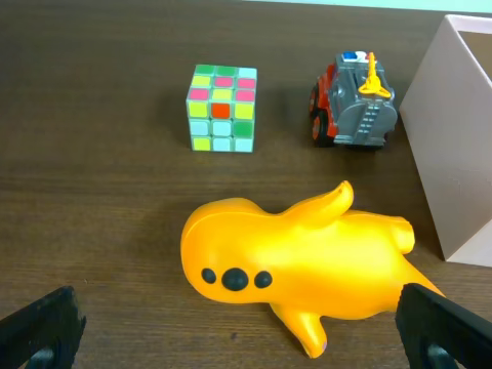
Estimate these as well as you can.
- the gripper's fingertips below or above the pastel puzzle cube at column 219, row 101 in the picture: Below.
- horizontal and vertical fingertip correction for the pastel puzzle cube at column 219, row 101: Left: 1.9 cm; up: 1.6 cm.
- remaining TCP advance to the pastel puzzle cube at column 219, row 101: 19.3 cm.
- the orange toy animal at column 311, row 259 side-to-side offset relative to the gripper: Right: 3.6 cm.
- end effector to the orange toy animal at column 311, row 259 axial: 7.0 cm.
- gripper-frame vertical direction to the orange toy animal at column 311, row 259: Down.
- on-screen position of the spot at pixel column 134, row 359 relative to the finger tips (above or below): Below.
